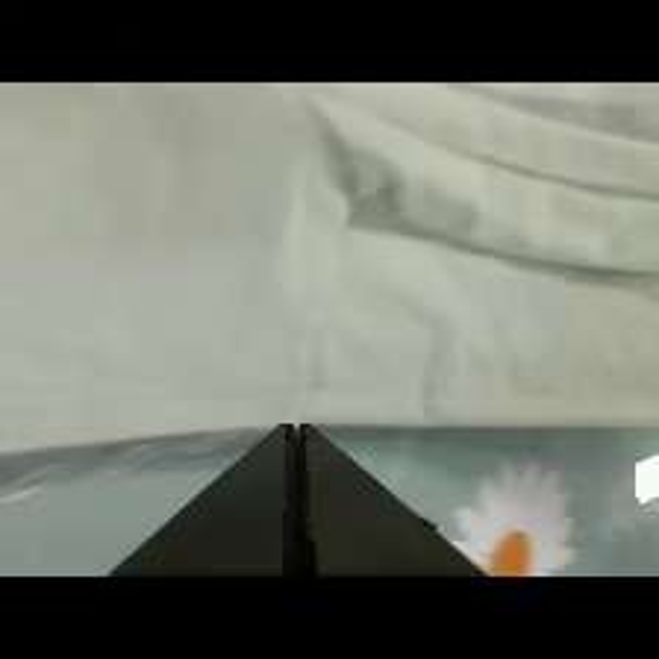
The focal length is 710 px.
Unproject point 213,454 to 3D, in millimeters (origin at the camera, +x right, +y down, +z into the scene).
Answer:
(-39, 47, 291)

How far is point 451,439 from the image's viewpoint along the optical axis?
0.37 metres

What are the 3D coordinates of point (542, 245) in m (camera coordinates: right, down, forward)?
(0.136, -0.055, 0.407)

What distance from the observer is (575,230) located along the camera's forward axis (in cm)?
42.6

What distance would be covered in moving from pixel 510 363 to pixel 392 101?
0.521 ft

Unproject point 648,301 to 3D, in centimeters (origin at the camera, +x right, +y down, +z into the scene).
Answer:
(23.1, -2.7, 47.8)

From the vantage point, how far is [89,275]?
0.26 m

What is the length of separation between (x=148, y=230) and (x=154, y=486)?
0.10m

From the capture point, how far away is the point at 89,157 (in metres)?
0.25

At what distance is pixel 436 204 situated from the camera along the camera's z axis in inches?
14.01

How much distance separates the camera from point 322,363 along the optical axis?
0.32 m

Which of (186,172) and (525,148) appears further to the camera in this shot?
(525,148)

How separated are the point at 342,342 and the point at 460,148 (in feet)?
0.41

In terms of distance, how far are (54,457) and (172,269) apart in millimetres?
82

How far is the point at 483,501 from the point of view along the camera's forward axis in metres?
0.39

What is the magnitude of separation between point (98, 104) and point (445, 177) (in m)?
0.18

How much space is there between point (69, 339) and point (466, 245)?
21.2 centimetres

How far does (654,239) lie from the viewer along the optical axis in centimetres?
47.6

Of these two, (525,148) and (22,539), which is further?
(525,148)

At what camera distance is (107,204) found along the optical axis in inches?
10.16
